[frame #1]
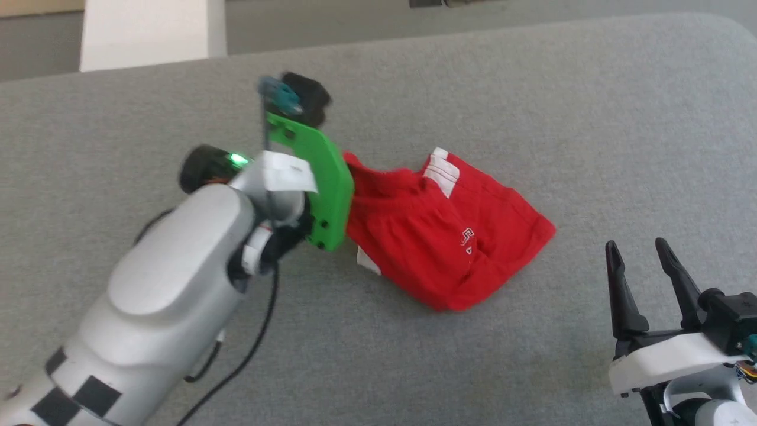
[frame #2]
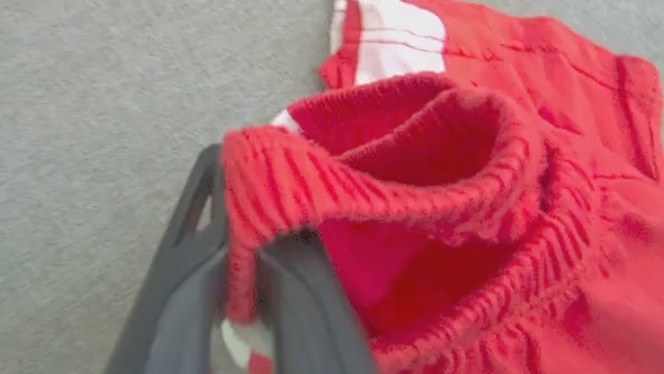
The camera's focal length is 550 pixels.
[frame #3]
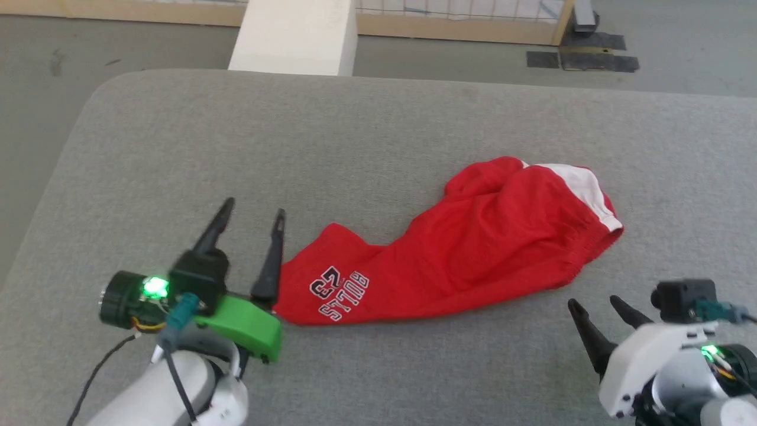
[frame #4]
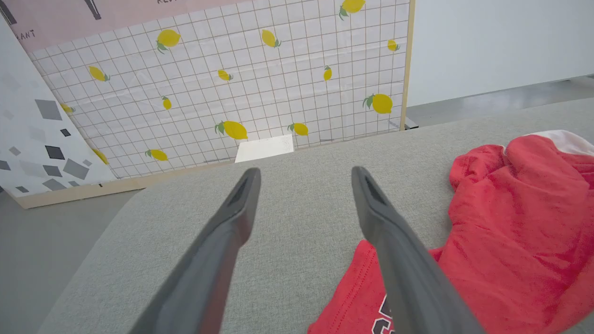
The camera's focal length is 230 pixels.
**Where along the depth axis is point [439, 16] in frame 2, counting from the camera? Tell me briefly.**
9.3 inches, roughly.

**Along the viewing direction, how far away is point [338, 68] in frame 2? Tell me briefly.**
8.7 inches.

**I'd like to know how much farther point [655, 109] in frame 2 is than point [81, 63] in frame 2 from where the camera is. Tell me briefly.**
2.8 inches more distance.

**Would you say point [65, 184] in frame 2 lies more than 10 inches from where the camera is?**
no

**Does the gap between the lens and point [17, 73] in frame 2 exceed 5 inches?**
yes

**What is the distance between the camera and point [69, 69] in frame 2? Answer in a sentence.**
The depth is 7.8 inches.

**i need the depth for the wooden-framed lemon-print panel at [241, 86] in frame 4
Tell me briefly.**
Close to 31.8 inches.

